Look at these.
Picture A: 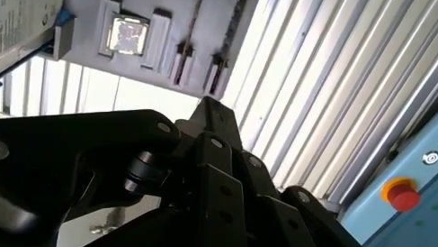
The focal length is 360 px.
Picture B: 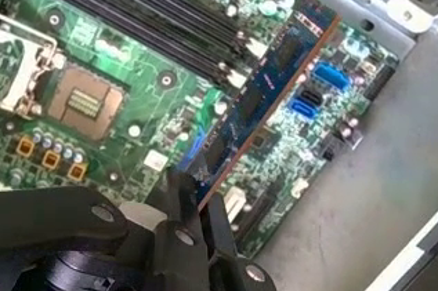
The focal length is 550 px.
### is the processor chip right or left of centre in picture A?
Left

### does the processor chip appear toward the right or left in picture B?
Left

